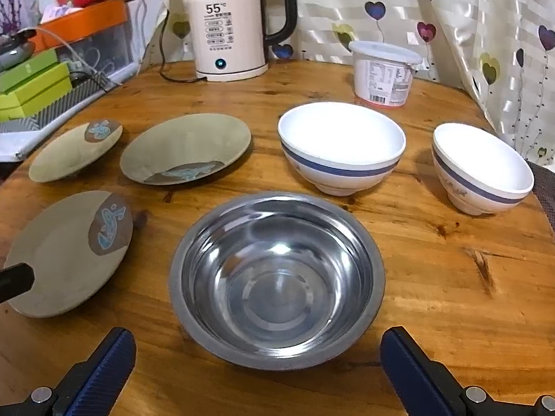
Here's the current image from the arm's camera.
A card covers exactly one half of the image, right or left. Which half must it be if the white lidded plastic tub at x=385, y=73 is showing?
Left

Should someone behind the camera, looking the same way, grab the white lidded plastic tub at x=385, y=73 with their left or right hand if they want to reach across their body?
Left

